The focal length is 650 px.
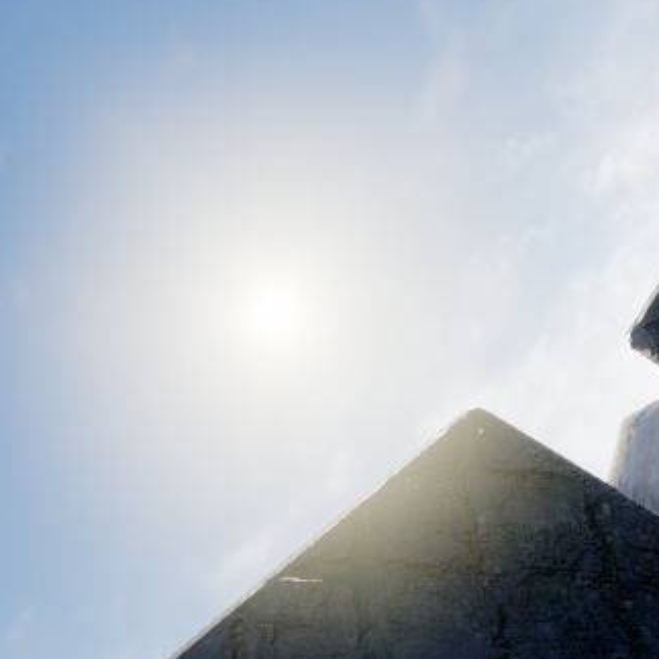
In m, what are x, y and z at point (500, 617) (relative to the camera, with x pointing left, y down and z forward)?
(-0.34, 0.59, 1.34)

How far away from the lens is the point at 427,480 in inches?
62.8

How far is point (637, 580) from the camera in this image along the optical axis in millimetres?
1400

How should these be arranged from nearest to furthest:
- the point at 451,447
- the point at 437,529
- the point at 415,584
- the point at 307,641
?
1. the point at 307,641
2. the point at 415,584
3. the point at 437,529
4. the point at 451,447

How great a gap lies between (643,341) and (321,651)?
183cm

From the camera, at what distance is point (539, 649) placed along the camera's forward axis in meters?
1.29

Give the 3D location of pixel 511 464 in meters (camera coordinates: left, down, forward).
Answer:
(-0.43, 0.33, 1.63)

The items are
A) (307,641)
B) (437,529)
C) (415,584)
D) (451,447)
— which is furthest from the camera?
(451,447)

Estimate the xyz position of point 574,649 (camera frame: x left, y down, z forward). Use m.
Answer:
(-0.46, 0.62, 1.29)

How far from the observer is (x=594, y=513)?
1.52 m

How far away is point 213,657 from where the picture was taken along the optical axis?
1.26 m

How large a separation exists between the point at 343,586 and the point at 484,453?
0.50 m

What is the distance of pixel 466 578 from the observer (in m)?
1.40

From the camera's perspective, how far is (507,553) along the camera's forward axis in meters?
1.45

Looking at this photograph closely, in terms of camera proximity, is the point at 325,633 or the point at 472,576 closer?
the point at 325,633

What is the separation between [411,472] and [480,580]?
305mm

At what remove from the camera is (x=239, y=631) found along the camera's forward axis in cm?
130

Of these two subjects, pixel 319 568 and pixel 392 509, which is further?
pixel 392 509

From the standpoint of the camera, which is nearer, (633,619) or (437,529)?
(633,619)

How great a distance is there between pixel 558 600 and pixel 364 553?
398 millimetres

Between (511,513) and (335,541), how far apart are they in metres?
0.41

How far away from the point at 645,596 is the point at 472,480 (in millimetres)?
411

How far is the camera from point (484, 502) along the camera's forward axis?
5.07 ft
